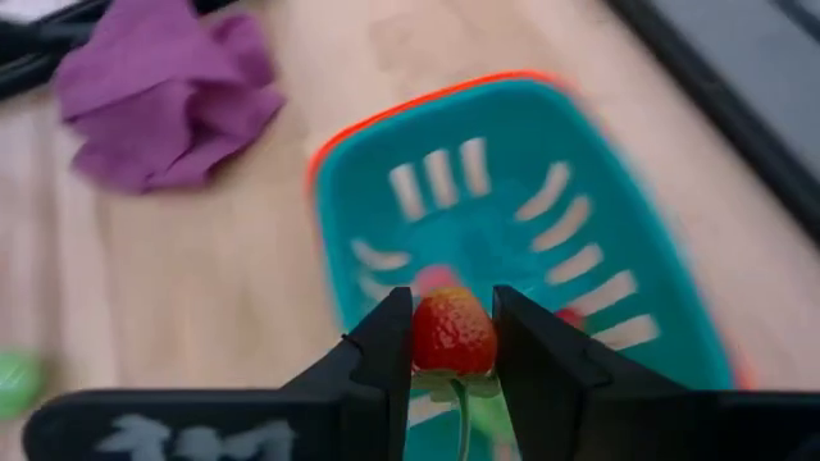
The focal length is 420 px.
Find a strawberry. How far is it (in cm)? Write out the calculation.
Pixel: (454, 332)
Endpoints: (454, 287), (454, 372)
Span in pixels = 372 - 287 = 85 px
True span: about 2.0 cm
Distance = focal length * true span / span in pixels = 420 * 2.0 / 85 = 9.9 cm
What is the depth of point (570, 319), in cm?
27.3
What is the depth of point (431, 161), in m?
0.292
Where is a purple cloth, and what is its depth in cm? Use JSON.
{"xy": [169, 104], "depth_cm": 32.8}
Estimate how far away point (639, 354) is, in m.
0.231
